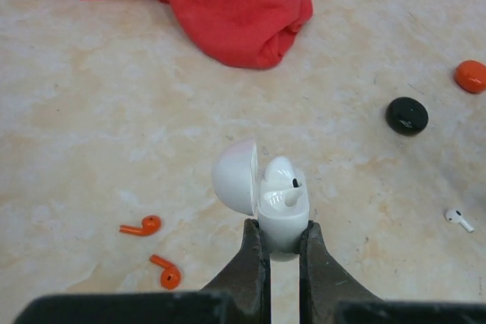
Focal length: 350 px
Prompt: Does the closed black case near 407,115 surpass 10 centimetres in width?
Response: No

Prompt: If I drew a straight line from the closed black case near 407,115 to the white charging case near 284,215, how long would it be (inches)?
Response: 12.1

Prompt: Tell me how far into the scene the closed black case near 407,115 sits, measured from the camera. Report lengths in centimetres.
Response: 39.0

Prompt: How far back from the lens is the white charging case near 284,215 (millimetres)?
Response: 129

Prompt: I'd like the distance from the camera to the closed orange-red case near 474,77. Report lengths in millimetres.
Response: 452

